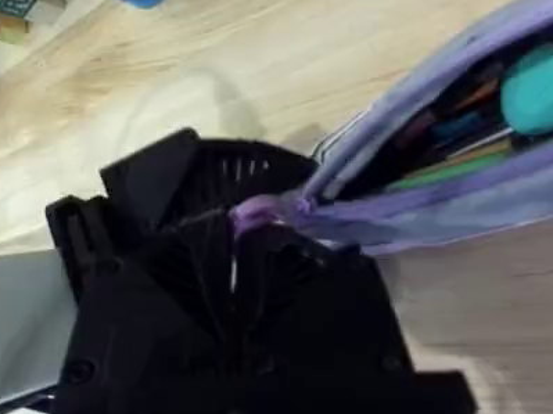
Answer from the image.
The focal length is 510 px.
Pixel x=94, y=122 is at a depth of 0.449 meters.
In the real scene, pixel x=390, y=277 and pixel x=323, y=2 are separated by 0.179 meters, point to point.
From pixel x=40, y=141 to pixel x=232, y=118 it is 0.243 meters.
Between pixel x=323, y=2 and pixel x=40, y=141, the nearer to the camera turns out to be pixel x=323, y=2.
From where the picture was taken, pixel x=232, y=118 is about 0.367 meters away.
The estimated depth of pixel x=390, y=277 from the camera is 0.307 meters.
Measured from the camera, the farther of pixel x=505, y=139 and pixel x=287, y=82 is pixel x=287, y=82.
